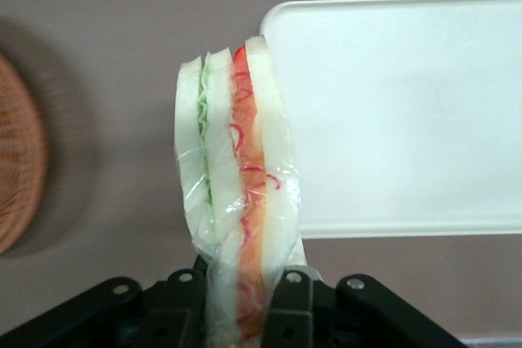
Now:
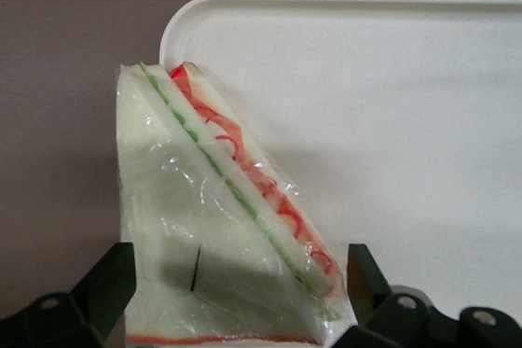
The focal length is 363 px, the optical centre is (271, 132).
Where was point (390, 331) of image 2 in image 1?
on the gripper
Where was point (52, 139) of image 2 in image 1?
hidden
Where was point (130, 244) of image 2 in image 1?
on the gripper
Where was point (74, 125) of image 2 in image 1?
hidden
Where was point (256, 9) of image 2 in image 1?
[313, 7]
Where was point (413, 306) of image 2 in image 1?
on the gripper
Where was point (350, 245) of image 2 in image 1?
on the gripper
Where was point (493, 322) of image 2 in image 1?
on the gripper
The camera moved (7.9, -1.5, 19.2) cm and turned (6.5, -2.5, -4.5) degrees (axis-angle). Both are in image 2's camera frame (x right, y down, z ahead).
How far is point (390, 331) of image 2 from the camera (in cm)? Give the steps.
Match in image 1: it moves with the camera, so can't triangulate
Depth by eye ≈ 9.2 cm
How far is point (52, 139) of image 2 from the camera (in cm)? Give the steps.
Match in image 1: hidden, so can't triangulate
Depth by eye ≈ 22.6 cm
